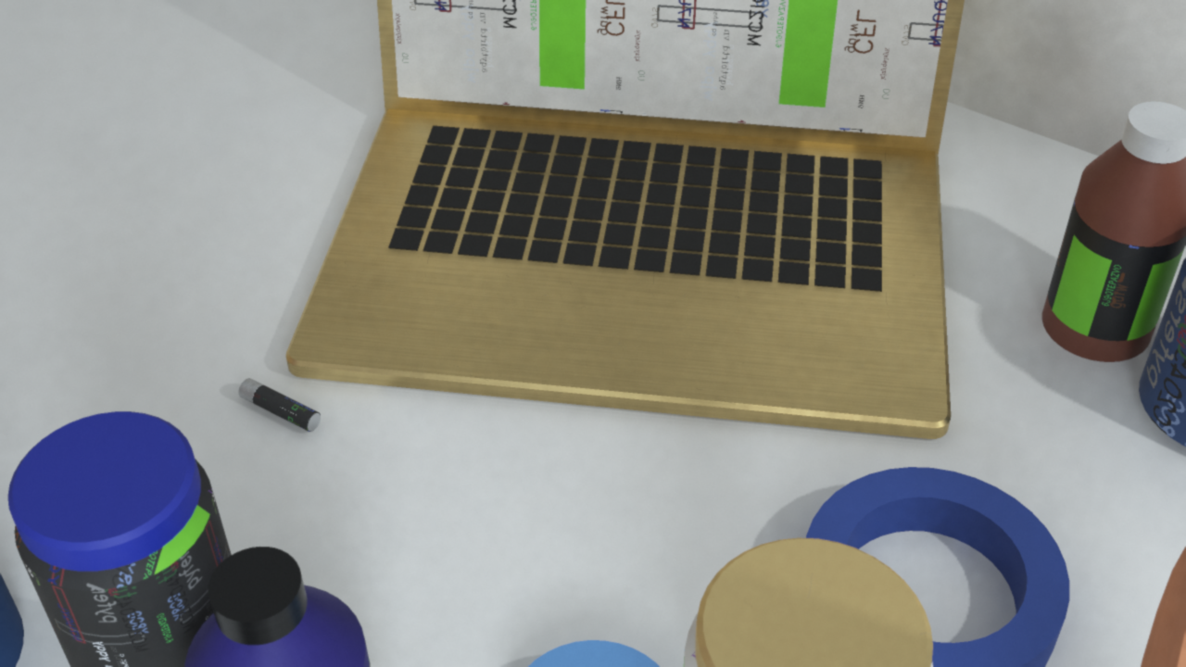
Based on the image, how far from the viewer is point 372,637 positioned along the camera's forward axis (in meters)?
0.625

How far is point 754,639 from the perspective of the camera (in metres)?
0.452

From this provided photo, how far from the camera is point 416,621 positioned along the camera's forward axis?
63.1 cm

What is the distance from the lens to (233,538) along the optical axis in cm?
66.3

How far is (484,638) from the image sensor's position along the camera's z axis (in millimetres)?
624

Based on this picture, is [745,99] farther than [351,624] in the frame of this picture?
Yes

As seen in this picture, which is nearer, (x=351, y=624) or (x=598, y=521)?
(x=351, y=624)

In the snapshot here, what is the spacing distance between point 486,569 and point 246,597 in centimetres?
19.2

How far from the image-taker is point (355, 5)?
987 mm

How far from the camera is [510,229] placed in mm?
798

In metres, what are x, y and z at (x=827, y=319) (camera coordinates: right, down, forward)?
(0.120, -0.007, 0.747)

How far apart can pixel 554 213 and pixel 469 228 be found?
0.048 meters

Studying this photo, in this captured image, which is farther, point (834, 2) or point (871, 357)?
point (834, 2)

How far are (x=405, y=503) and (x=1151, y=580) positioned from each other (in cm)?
33.5

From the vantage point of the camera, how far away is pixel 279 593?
471mm

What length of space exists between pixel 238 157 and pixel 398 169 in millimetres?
104

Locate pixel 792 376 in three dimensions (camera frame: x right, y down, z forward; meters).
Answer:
(0.098, 0.021, 0.718)

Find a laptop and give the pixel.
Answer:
(652, 210)
